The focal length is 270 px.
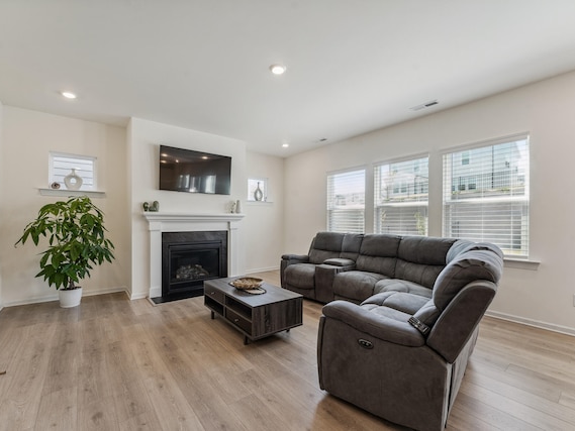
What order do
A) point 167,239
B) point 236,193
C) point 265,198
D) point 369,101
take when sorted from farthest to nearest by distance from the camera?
1. point 265,198
2. point 236,193
3. point 167,239
4. point 369,101

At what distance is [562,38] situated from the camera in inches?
89.7

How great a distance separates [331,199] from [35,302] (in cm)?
497

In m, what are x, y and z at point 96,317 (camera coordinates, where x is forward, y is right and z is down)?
(3.15, -2.30, 1.22)

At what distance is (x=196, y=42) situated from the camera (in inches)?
89.1

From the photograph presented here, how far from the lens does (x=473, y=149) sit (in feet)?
11.4

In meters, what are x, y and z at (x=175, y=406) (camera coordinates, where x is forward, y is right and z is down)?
(1.68, -0.72, 1.22)

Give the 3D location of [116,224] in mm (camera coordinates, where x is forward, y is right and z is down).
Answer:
(4279, -2791, 146)

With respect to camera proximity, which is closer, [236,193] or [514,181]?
[514,181]

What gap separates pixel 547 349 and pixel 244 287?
290 centimetres

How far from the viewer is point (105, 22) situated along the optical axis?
2016 millimetres

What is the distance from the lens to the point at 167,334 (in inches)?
107

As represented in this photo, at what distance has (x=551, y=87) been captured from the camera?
2916 mm

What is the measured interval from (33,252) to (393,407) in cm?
473

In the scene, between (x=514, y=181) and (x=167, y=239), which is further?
(x=167, y=239)

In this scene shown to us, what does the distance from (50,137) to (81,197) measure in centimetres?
96

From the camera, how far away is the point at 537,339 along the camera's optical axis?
2.67 meters

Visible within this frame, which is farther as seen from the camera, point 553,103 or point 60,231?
point 60,231

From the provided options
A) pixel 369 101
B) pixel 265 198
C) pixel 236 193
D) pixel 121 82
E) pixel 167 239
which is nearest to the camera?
pixel 121 82

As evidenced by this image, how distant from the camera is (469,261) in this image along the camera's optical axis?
4.54ft

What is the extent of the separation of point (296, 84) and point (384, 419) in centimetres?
306

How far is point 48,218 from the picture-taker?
341 centimetres

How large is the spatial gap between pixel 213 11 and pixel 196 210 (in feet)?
10.3
